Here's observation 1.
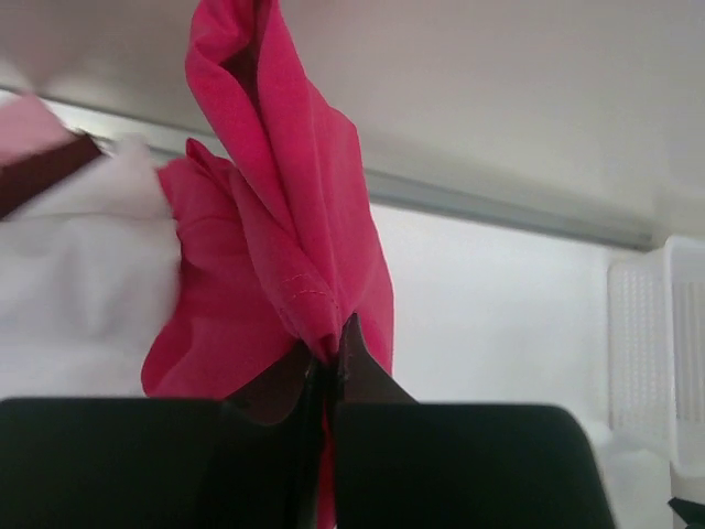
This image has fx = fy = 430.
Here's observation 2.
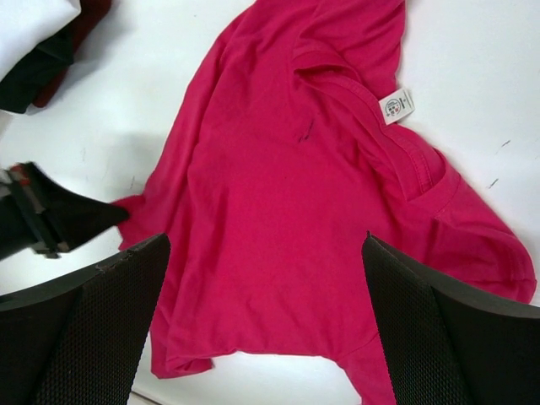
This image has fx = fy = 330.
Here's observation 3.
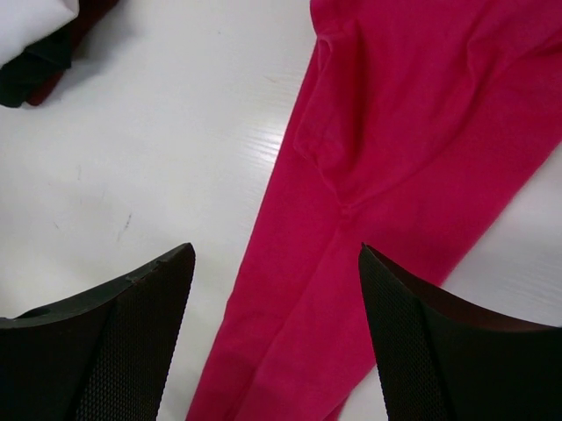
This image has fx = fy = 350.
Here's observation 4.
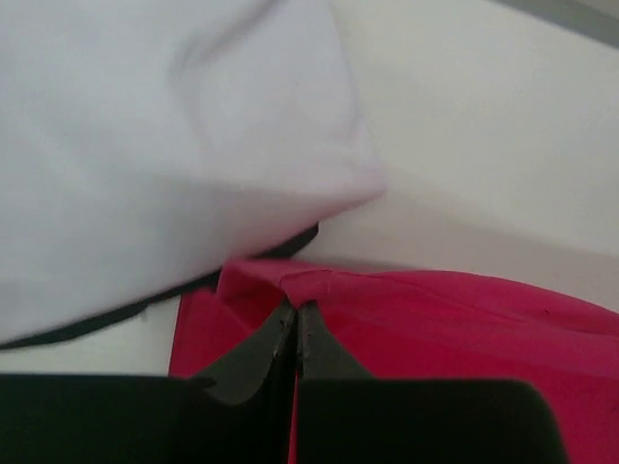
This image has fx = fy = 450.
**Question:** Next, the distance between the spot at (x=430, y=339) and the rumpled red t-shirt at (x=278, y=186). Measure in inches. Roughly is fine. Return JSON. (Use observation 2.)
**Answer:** {"answer_in": 12}

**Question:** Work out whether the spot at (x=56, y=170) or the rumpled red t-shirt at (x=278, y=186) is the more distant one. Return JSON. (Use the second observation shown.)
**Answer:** {"answer": "spot at (x=56, y=170)"}

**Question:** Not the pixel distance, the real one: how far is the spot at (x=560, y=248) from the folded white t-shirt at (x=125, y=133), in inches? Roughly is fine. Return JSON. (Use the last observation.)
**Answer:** {"answer_in": 13}

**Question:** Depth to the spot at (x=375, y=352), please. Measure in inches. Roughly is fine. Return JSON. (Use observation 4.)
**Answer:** {"answer_in": 10}

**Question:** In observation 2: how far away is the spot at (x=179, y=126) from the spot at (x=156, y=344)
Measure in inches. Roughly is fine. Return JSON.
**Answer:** {"answer_in": 11}

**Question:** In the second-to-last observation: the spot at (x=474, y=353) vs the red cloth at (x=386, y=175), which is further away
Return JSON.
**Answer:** {"answer": "red cloth at (x=386, y=175)"}

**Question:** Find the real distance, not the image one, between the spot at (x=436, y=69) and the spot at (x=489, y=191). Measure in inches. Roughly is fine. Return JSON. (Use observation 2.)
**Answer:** {"answer_in": 5}

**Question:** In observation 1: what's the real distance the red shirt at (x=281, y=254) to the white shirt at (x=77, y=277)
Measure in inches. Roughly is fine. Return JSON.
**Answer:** {"answer_in": 6}

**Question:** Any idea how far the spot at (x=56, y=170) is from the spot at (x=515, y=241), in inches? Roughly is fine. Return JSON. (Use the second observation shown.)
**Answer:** {"answer_in": 24}

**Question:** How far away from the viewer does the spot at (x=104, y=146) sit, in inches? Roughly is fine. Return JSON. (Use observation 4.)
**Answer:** {"answer_in": 7}

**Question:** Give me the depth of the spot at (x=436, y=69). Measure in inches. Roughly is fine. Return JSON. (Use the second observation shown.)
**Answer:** {"answer_in": 12}

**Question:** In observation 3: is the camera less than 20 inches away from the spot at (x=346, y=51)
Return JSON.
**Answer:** {"answer": true}

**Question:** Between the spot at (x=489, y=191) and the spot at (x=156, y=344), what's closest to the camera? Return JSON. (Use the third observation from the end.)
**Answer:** {"answer": "spot at (x=489, y=191)"}

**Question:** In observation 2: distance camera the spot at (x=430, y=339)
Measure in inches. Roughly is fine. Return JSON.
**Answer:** {"answer_in": 3}

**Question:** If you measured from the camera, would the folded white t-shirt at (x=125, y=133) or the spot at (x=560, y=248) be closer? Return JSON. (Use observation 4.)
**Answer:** {"answer": "folded white t-shirt at (x=125, y=133)"}

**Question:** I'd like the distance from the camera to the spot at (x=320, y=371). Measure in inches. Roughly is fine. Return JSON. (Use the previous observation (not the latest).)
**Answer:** {"answer_in": 12}

